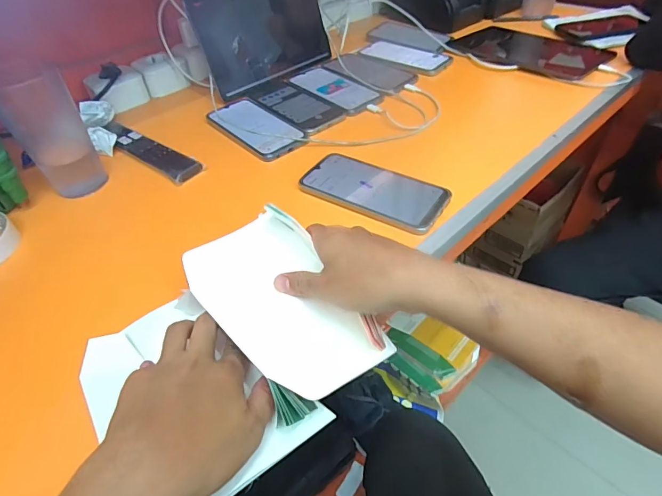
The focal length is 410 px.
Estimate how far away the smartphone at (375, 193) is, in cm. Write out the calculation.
Edge pixels: (305, 172), (439, 216)
True size across the view ≈ 16.7 cm
Size in pixels = sqrt((439 - 305)^2 + (216 - 172)^2) = 141 px
Depth = focal length * true size / size in pixels = 410 * 16.7 / 141 = 48.6 cm
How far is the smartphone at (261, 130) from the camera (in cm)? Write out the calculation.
Edge pixels: (219, 108), (290, 151)
True size across the view ≈ 12.5 cm
Size in pixels = sqrt((290 - 219)^2 + (151 - 108)^2) = 83 px
Depth = focal length * true size / size in pixels = 410 * 12.5 / 83 = 61.7 cm
